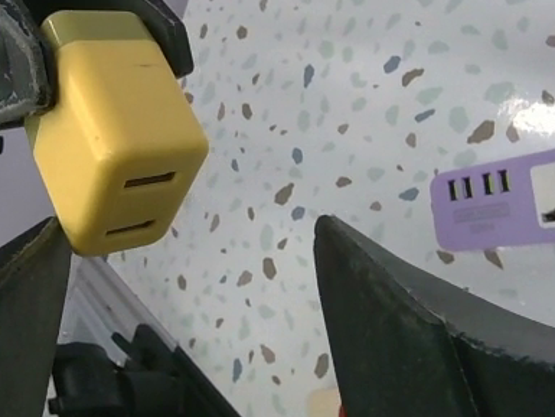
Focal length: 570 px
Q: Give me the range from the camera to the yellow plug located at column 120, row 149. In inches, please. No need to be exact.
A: 4 in
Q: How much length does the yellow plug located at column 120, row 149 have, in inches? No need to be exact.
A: 2 in
